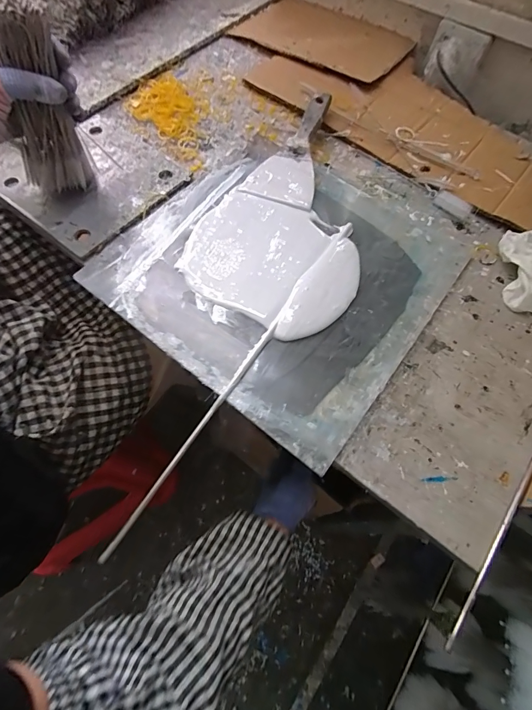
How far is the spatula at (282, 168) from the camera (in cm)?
51.0
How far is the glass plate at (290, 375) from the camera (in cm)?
44.3
